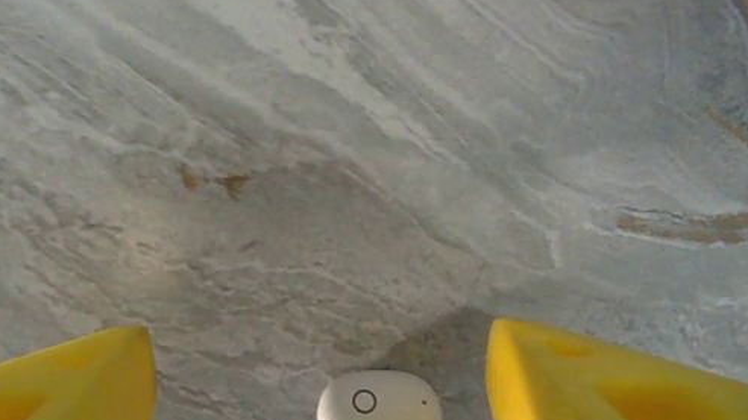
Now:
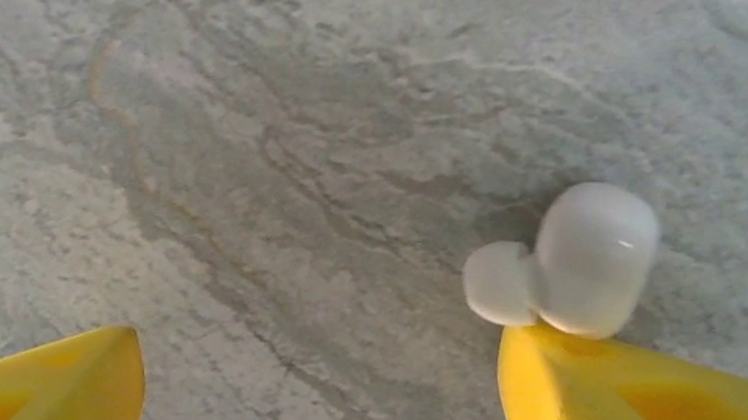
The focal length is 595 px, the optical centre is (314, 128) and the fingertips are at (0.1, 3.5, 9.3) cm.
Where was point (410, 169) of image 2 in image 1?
[223, 347]
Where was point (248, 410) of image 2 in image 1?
out of view
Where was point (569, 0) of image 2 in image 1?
[326, 222]
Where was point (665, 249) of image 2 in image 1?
[425, 395]
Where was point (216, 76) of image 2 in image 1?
[57, 284]
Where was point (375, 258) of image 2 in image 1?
[203, 418]
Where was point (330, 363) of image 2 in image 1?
out of view
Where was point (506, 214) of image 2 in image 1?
[302, 378]
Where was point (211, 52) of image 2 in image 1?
[52, 265]
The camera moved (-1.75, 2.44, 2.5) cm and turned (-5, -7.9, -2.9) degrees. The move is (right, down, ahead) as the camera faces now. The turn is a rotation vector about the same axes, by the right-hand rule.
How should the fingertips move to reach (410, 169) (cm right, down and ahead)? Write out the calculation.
Match in image 1: (223, 347)
Lens distortion: small
With the camera's turn undone = (223, 347) rotated by (5, 7.9, 2.9) degrees = (298, 285)
Disparity in y = 285 - 169 = 116 px
Pixels from centre = 285 - 128 = 157 px
Depth = (focal length * move down - pixels from centre * move ahead) / disparity = (595 * 2.44 - 157 * 2.5) / 116 = (1451.8 - 392.5) / 116 = 1059.3 / 116 = 9.1 cm
Right of the camera = (x - centre x) * depth / focal length = (410 - 314) * 9.1 / 595 = 1.5 cm
Down from the camera = (y - centre y) * depth / focal length = (169 - 128) * 9.1 / 595 = 0.6 cm
Offset = (right, down, depth) - fingertips = (1.5, 0.6, 9.1) - (0.1, 3.5, 9.3) = (1.4, -2.9, -0.2) cm
Is that point where the fingertips would close? no
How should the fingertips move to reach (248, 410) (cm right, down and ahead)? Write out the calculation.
Match in image 1: out of view, so can't triangulate
Estimated depth ~ 11.2 cm
Right of the camera = (x - centre x) * depth / focal length = (248 - 314) * 11.2 / 595 = -1.2 cm
Down from the camera = (y - centre y) * depth / focal length = (410 - 128) * 11.2 / 595 = 5.3 cm
Offset = (right, down, depth) - fingertips = (-1.2, 5.3, 11.2) - (0.1, 3.5, 9.3) = (-1.3, 1.8, 1.9) cm
Is that point where the fingertips would close? no
